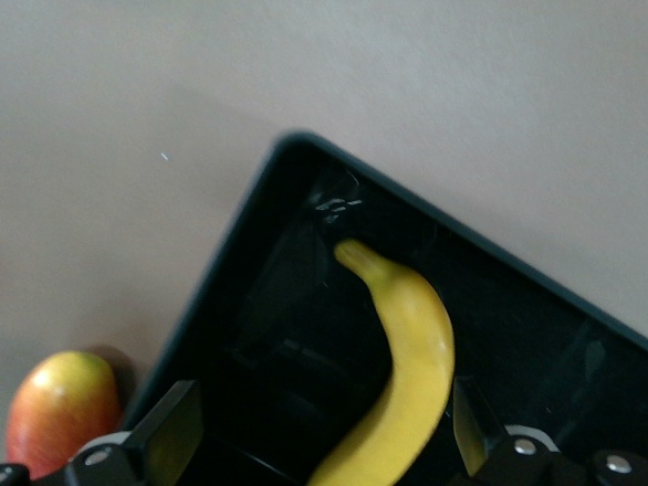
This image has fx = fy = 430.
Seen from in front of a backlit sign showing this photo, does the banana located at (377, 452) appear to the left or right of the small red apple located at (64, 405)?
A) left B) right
B) right

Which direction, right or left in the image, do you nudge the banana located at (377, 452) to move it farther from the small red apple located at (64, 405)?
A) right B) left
A) right

